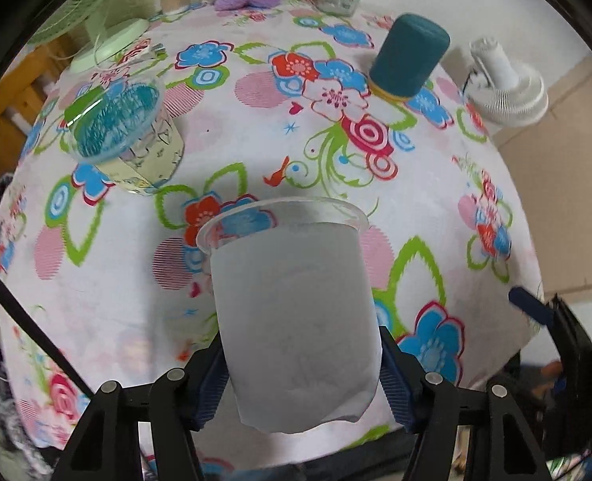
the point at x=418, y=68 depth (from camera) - 18 centimetres
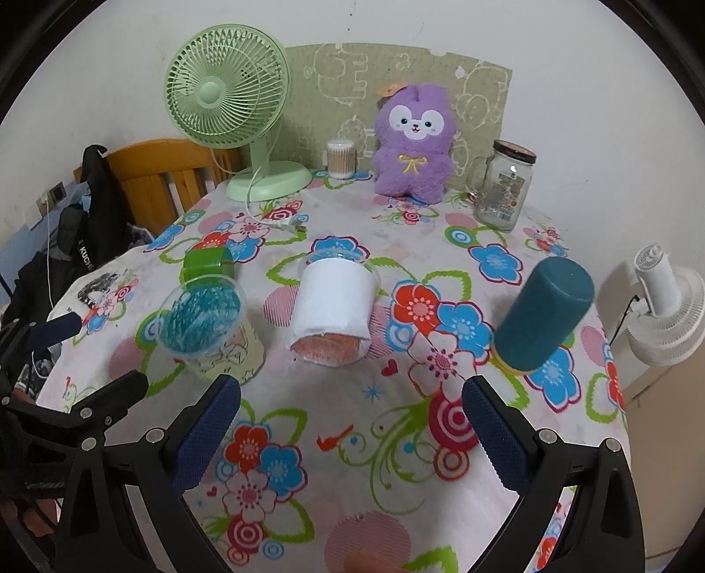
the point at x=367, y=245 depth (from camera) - 34 centimetres
